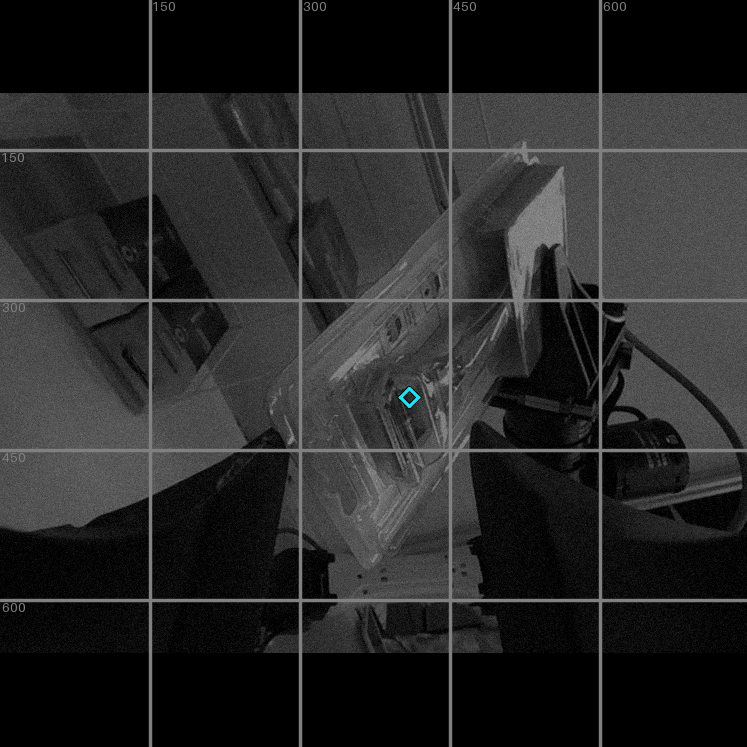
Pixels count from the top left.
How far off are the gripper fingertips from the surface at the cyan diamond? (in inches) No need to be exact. 1 in
